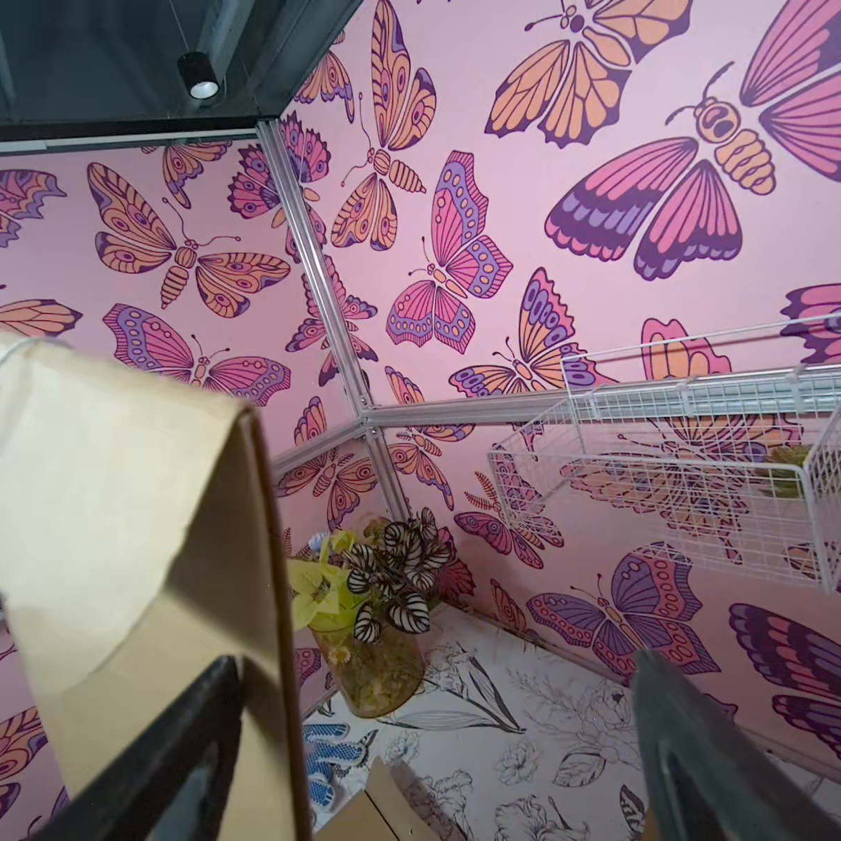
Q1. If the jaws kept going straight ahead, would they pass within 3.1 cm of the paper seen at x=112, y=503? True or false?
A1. false

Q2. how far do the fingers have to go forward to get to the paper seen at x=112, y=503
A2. Ignoring sideways offset, the paper seen at x=112, y=503 is ahead of the fingertips along the gripper's axis by 1.8 cm.

